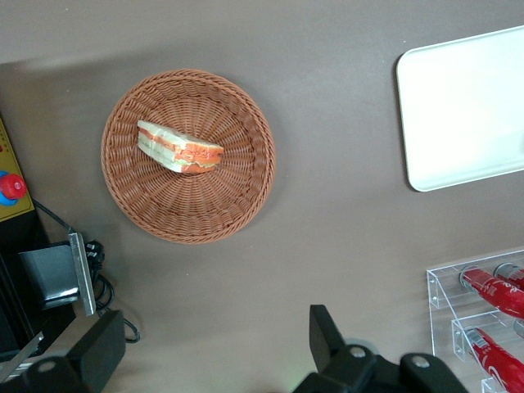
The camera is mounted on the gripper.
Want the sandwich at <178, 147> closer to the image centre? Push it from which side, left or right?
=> left
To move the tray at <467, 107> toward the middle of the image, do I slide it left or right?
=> left
